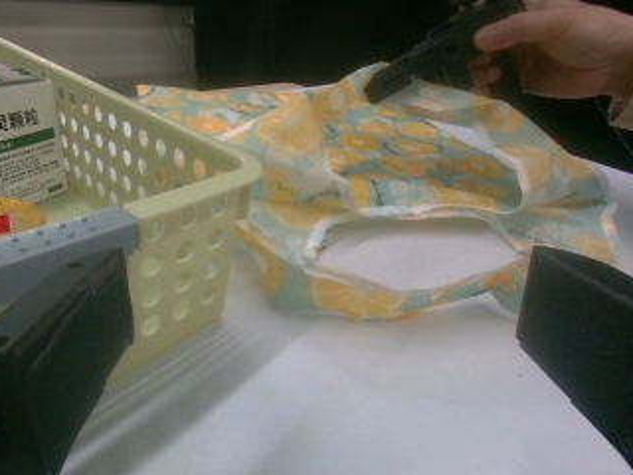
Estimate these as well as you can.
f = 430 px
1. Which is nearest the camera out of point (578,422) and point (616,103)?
point (578,422)
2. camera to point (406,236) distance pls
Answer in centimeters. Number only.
31.3
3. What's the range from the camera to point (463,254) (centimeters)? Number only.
30.8
